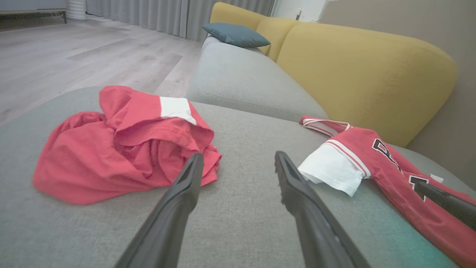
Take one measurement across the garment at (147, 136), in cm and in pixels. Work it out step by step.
Actual span ≈ 19.0 cm
Endpoints: (40, 154), (208, 126)
Span in the image = √((208 − 40)² + (154 − 126)²) = 170 px
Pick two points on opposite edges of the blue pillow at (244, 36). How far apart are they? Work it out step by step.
Actual span ≈ 63.9 cm
Endpoints: (203, 26), (270, 43)
Span in the image = √((270 − 203)² + (43 − 26)²) = 69 px
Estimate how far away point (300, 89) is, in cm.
86.5
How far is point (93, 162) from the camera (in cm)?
17.1
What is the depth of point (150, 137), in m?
0.190
